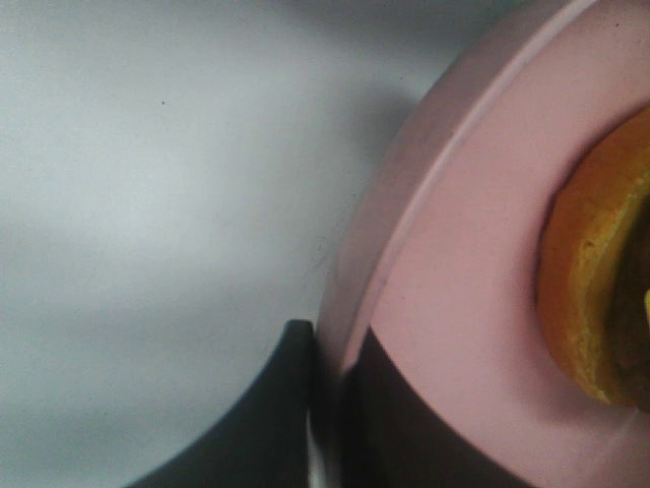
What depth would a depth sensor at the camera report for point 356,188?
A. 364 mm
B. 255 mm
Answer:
B
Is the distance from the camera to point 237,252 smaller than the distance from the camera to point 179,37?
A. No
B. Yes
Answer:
A
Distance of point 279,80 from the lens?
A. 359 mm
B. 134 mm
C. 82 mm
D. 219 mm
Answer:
D
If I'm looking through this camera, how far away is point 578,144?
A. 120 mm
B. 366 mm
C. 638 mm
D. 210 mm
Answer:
A
